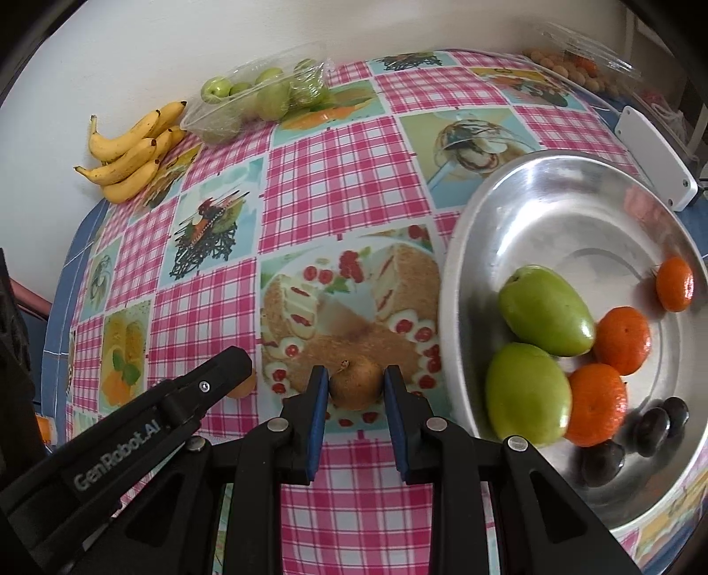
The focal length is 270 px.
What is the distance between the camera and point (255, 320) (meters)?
I'd say 0.167 m.

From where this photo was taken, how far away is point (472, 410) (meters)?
0.092 m from the camera.

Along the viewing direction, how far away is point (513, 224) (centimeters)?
13.4 cm, roughly.

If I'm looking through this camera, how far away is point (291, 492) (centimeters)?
The camera is 12.4 cm from point (291, 492).

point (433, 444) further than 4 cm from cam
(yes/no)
yes

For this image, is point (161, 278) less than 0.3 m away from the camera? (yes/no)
yes

